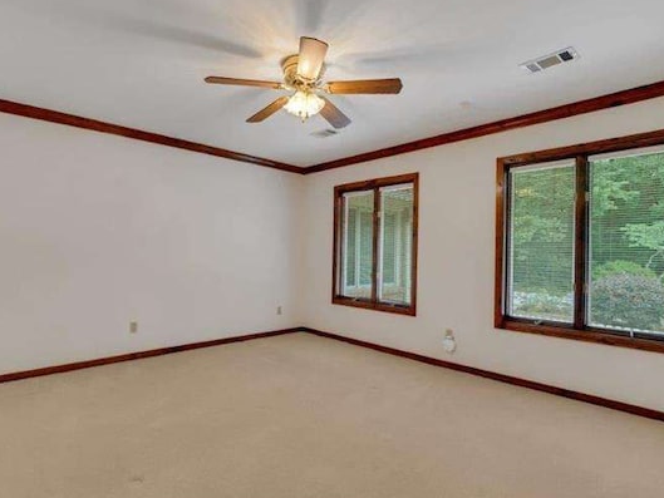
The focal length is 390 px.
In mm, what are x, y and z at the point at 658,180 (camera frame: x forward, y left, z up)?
(3250, -2592, 548)

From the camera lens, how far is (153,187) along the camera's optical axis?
4.47m

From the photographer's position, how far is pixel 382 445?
251cm

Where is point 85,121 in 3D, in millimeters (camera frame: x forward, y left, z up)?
(3915, 2516, 1306)

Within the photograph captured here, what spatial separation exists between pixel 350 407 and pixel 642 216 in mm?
2822

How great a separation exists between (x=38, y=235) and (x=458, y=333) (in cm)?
434

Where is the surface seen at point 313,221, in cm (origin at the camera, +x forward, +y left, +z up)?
(603, 30, 42)

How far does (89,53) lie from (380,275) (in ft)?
12.7

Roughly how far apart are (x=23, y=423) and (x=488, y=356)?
3.98 metres

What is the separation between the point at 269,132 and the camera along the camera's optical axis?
14.2 ft

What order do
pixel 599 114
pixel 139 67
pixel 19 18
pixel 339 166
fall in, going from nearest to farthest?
pixel 19 18 < pixel 139 67 < pixel 599 114 < pixel 339 166

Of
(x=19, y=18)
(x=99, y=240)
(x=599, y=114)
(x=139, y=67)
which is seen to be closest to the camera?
(x=19, y=18)

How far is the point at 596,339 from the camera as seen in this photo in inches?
133

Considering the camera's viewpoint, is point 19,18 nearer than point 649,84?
Yes

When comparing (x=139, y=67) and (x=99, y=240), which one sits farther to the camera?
(x=99, y=240)

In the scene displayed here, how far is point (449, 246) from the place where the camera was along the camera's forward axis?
14.4 ft

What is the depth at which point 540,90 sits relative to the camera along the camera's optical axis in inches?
128

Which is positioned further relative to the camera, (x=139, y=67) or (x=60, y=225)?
(x=60, y=225)

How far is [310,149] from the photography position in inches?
199

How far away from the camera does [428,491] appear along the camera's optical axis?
2.06 m

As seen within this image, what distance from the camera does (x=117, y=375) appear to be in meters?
3.70

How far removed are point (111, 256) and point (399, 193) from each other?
347 centimetres

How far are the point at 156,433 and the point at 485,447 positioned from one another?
7.07ft
